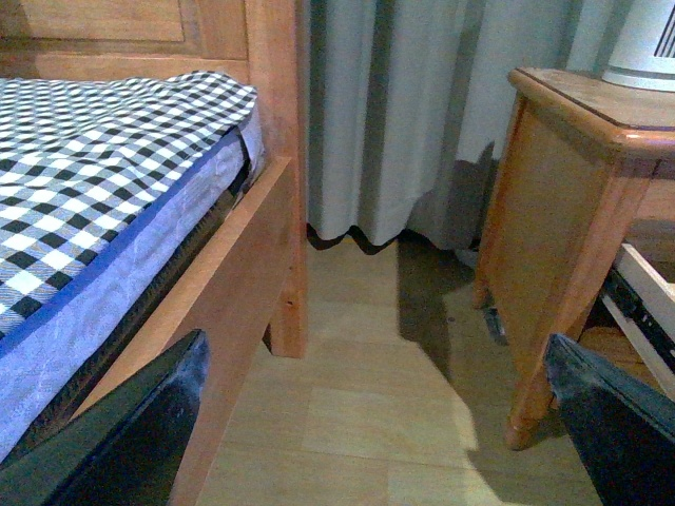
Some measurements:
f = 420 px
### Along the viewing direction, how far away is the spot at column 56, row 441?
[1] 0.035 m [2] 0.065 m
[2]

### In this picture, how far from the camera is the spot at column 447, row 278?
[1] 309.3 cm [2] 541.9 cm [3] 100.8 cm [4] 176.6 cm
[3]

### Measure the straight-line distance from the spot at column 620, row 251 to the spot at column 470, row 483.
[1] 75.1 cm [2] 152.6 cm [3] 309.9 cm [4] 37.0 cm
[4]

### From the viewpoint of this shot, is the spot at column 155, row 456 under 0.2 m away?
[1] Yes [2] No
[1]

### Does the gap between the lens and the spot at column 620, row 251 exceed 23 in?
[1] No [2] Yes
[1]

